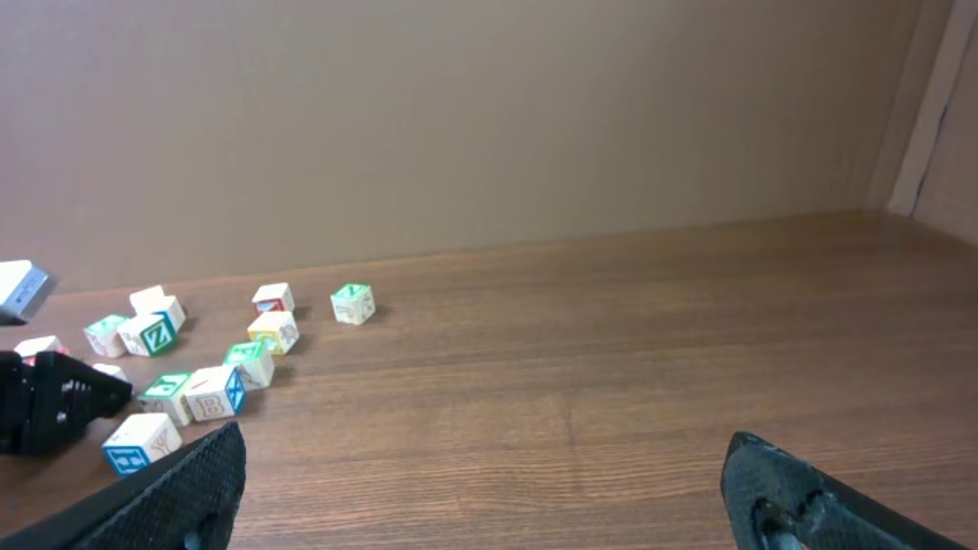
[request] If a perception system reported the pale cube at (144, 440)'s side relative to the gripper in the camera view with left and right swapped by a bug, which side would it report, left or right?
[reply] right
[request] Which side of the pale cube at (144, 440) would you tap to send it away from the middle of the picture, right or left?
[reply] right
[request] Which side of the green-faced cube at (164, 396) is its near side to the gripper, right or left, as the camera sees it?
[reply] right
